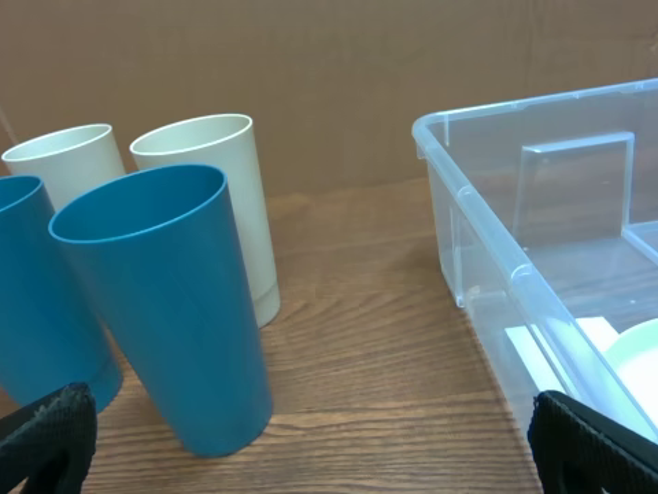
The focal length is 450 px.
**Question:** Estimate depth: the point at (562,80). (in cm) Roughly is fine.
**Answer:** about 55 centimeters

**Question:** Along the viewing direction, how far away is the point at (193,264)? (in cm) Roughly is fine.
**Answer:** about 21 centimeters

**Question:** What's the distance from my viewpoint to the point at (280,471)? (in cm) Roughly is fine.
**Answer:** about 26 centimeters

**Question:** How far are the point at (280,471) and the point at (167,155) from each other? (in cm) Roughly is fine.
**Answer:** about 21 centimeters

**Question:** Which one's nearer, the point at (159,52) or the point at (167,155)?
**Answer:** the point at (167,155)

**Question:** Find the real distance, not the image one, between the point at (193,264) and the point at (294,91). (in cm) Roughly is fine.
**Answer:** about 41 centimeters

